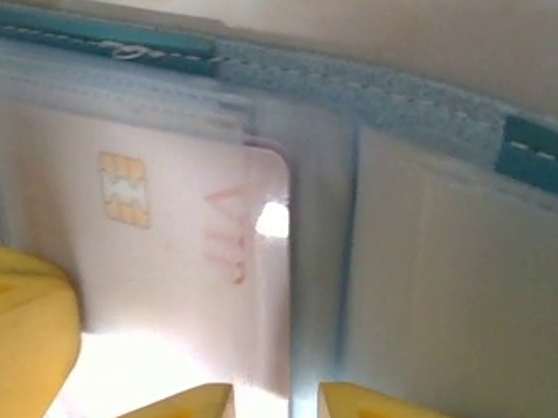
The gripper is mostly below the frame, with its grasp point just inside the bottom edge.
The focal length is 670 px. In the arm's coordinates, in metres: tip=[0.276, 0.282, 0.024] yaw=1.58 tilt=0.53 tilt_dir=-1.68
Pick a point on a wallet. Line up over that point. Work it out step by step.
Wallet: at (275, 216)
Going straight down, the gripper lands at: (293, 394)
Gap right in the picture: about -0.004 m
Gap up in the picture: about 0.028 m
Picture right, in the arm's axes = (cos(yaw), sin(yaw)) = (cos(1.58), sin(1.58)) = (-0.009, 1.000)
Picture up, in the arm's axes = (-sin(yaw), cos(yaw)) = (-1.000, -0.009)
Move = gap right * picture right + gap up * picture up = -0.004 * (-0.009, 1.000) + 0.028 * (-1.000, -0.009) = (-0.028, -0.004) m
Target = tip + move = (0.276, 0.282) + (-0.028, -0.004) = (0.248, 0.278) m
Distance to move = sqrt((-0.028)^2 + (-0.004)^2) = 0.028 m
Already lined up (within 0.02 m)? 0.028 >= 0.02, so no
